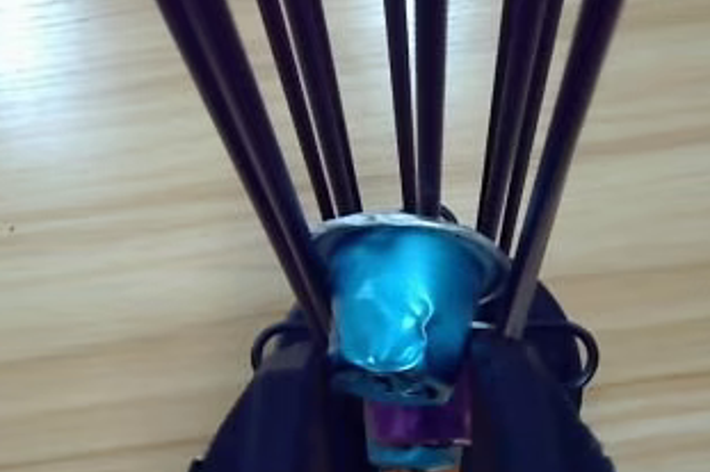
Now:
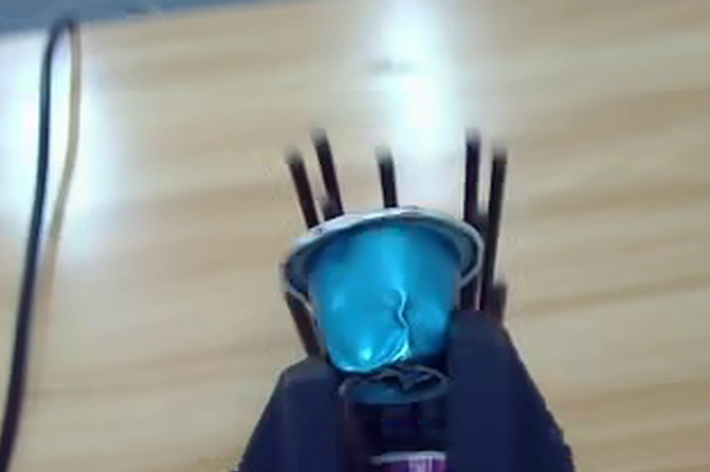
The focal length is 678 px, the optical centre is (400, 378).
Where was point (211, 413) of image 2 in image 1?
[148, 279]
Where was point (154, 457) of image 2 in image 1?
[73, 332]
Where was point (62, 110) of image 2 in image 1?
out of view
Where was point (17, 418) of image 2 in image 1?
out of view
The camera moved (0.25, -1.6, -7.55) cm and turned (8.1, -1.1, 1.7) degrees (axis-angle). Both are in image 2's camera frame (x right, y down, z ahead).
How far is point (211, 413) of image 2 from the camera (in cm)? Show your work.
Match in image 1: (148, 279)
Lens distortion: small
Corrected for the turn = (148, 279) rotated by (-8.1, 1.1, -1.7) degrees = (164, 383)
Parallax in x = 164 - 211 = -47 px
Pixels from centre = 164 - 400 = -236 px
Depth = (focal length * move right - pixels from centre * move ahead) / parallax = (678 * 0.25 - (-236) * (-7.55)) / (-47) = (169.5 - 1781.8) / (-47) = -1612.3 / (-47) = 34.3 cm
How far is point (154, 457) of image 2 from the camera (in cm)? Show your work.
Match in image 1: (73, 332)
Lens distortion: small
Corrected for the turn = (73, 332) rotated by (-8.1, 1.1, -1.7) degrees = (89, 437)
Parallax in x = 89 - 154 = -65 px
Pixels from centre = 89 - 400 = -311 px
Depth = (focal length * move right - pixels from centre * move ahead) / parallax = (678 * 0.25 - (-311) * (-7.55)) / (-65) = (169.5 - 2348.05) / (-65) = -2178.55 / (-65) = 33.5 cm
